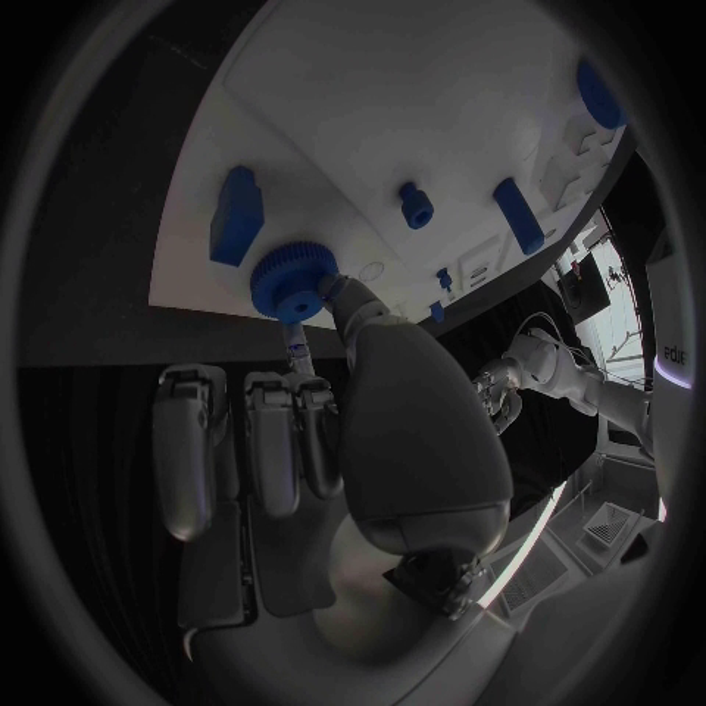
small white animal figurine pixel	not in view
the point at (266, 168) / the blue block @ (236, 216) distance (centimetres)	2.8
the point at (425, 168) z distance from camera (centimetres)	6.9
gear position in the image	(293, 281)
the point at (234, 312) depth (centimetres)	13.6
